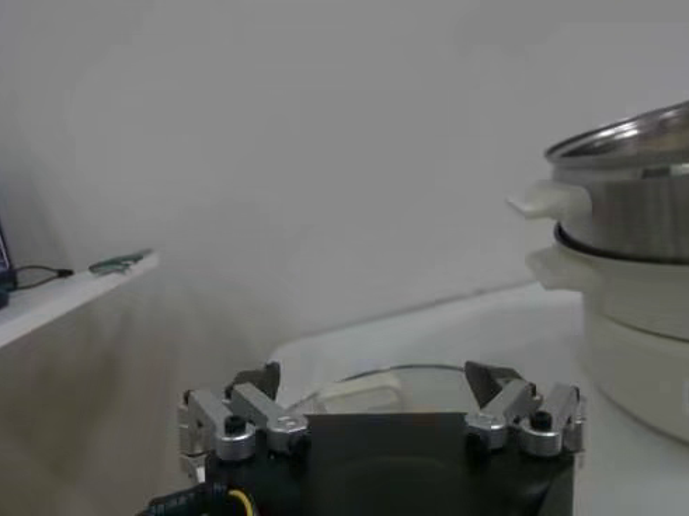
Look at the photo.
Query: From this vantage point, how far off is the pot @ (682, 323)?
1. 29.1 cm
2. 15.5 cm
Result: 1
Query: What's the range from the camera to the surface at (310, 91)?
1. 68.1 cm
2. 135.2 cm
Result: 1
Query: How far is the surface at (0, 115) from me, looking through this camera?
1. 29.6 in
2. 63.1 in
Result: 1
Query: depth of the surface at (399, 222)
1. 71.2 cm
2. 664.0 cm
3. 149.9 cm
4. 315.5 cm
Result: 1
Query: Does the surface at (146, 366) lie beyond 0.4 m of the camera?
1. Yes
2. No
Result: 1
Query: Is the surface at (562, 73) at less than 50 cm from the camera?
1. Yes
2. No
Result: 2
